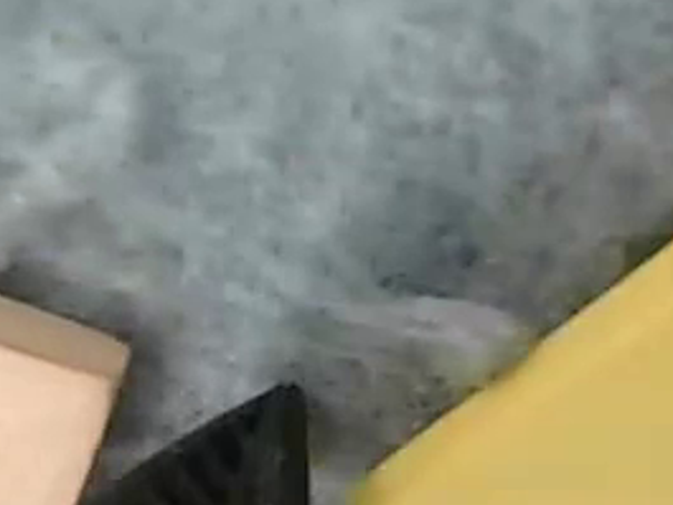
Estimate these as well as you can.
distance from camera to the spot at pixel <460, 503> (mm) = 112
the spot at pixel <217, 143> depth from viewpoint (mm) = 108
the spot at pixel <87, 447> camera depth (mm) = 112
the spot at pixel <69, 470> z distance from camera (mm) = 113
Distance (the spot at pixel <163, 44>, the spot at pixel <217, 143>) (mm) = 10
